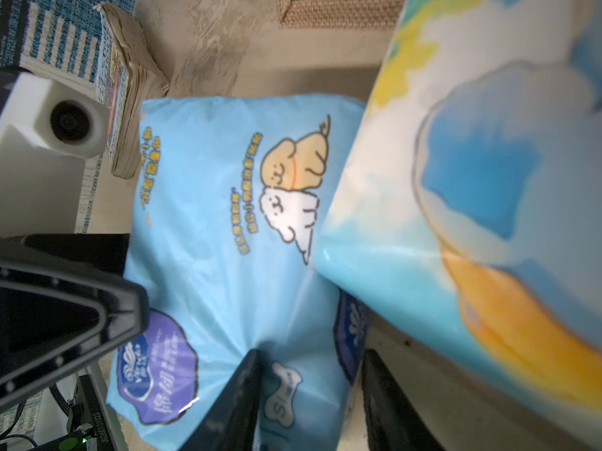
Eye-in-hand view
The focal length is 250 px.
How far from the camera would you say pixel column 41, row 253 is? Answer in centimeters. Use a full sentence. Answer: Pixel column 41, row 253 lies at roughly 10.6 cm from the camera.
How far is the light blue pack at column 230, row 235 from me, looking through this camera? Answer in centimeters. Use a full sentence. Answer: The depth of the light blue pack at column 230, row 235 is 9.2 cm.
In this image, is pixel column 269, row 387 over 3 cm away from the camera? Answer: yes
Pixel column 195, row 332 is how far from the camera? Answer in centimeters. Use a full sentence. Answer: Pixel column 195, row 332 appears at a camera distance of 10.1 cm.
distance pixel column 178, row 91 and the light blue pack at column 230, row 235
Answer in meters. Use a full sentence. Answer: Between pixel column 178, row 91 and the light blue pack at column 230, row 235, the distance is 0.247 m.
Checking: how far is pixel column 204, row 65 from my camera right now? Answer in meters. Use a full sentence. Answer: In camera coordinates, pixel column 204, row 65 has a depth of 0.240 m.
